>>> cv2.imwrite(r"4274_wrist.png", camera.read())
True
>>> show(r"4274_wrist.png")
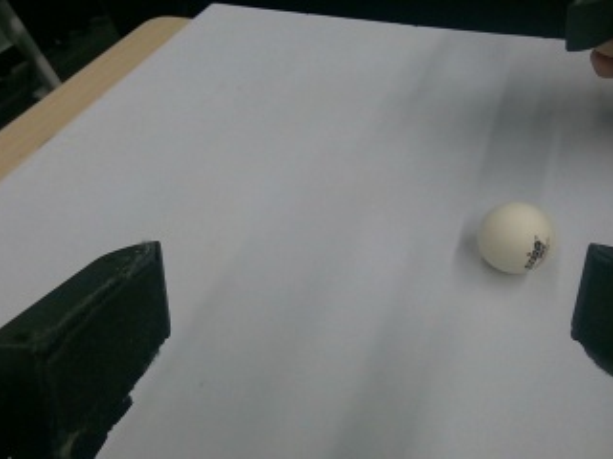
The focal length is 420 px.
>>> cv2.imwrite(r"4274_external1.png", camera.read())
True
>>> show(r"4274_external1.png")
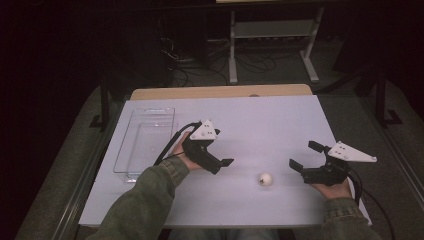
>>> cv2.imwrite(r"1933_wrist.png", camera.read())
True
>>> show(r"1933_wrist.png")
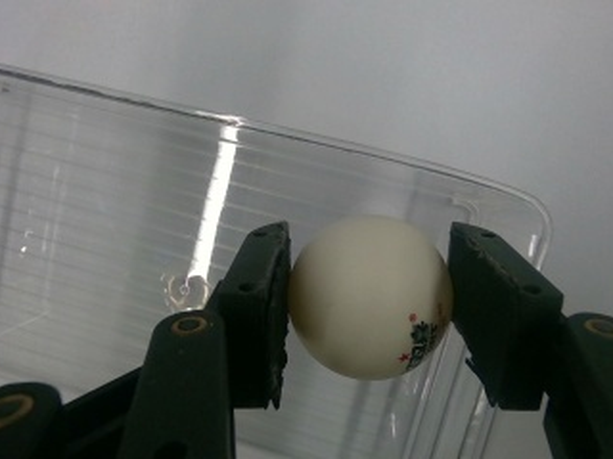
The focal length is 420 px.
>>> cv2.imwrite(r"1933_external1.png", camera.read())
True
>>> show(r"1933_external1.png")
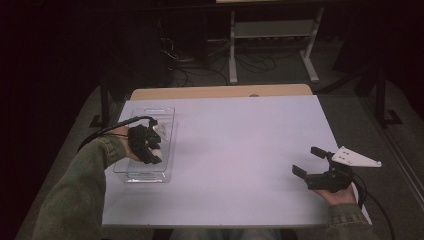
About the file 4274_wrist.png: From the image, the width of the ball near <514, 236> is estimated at 3.9 cm.
